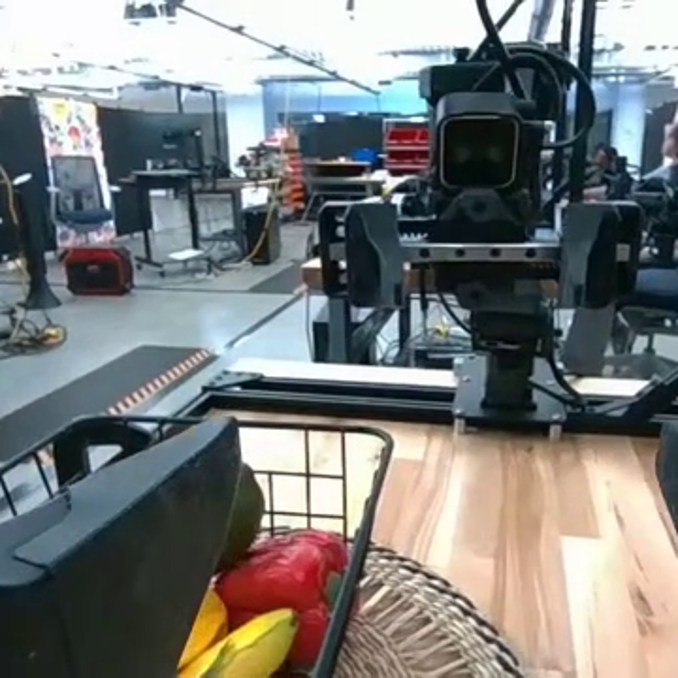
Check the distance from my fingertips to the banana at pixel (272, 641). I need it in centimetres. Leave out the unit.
26.8

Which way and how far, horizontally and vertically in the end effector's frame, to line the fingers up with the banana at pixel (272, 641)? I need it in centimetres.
8.3 left / 20.4 down

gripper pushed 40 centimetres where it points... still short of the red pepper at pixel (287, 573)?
no

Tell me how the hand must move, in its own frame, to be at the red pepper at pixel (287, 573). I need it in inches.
3.2 left / 7.7 down / 7.7 forward

